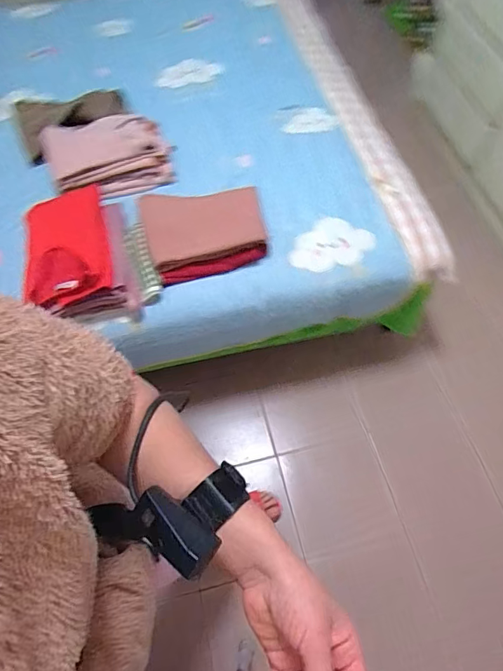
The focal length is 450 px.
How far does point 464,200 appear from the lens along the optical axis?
1741mm

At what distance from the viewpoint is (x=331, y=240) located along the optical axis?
43.88 inches

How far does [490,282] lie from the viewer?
5.427ft

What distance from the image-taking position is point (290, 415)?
1401 mm

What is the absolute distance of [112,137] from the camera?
1.114 meters

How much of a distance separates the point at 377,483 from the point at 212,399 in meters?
0.561

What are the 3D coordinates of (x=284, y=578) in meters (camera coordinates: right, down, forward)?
(0.024, 0.178, 0.328)

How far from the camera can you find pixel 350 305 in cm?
116.6

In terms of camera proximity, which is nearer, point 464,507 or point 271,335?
point 271,335

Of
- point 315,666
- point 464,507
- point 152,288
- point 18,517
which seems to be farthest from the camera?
point 464,507

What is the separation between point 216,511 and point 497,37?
1782mm

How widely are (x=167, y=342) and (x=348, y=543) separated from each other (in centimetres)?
75.5

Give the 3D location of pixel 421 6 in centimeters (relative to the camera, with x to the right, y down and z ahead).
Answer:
(83.5, -161.6, 219.6)

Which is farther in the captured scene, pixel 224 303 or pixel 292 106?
pixel 292 106

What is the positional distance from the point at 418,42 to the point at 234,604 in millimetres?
2545

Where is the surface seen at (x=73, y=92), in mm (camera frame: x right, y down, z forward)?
(-602, -822, 1510)

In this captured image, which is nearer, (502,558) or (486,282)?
(502,558)

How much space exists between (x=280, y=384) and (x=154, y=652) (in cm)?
79.8

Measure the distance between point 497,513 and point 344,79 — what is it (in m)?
1.409

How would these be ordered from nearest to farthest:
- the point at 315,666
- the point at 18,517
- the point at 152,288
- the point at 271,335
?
the point at 18,517
the point at 315,666
the point at 152,288
the point at 271,335

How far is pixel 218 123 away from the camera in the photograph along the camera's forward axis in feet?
4.581

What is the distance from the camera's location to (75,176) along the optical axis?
113.3 cm

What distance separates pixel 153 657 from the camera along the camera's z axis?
3.765ft
